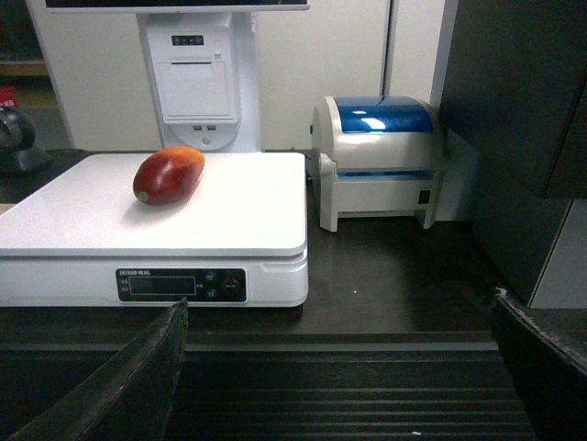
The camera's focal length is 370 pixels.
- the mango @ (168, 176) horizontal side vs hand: Left
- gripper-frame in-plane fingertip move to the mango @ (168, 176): 16.1 cm left / 8.7 cm down
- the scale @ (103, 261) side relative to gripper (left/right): Left
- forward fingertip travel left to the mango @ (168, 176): 30.6 cm
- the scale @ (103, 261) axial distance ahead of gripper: 22.2 cm
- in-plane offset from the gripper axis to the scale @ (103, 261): 20.9 cm left / 14.3 cm down
